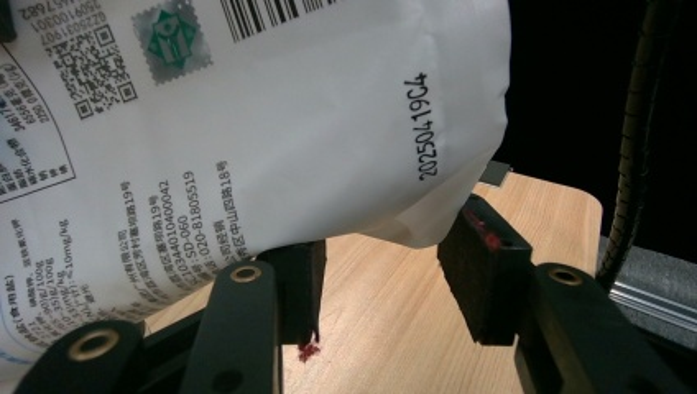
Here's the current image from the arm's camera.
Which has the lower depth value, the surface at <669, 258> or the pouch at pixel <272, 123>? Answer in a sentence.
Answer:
The pouch at pixel <272, 123> is nearer the lens.
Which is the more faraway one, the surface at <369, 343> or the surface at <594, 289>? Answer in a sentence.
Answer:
It's the surface at <369, 343>.
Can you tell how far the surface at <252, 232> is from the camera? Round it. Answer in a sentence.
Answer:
It's about 3 inches away.
